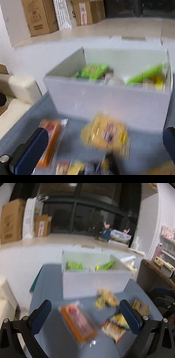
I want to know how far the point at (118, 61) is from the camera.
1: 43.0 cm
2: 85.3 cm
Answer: 1: 43.0 cm
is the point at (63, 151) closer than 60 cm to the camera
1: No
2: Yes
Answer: 2: Yes
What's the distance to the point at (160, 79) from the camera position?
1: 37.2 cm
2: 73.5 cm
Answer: 1: 37.2 cm
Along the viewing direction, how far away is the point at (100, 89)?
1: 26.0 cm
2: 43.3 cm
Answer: 1: 26.0 cm
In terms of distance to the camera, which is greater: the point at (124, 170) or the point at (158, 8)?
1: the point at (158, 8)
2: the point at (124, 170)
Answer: 1: the point at (158, 8)
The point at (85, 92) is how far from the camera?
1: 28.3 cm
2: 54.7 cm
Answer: 1: 28.3 cm
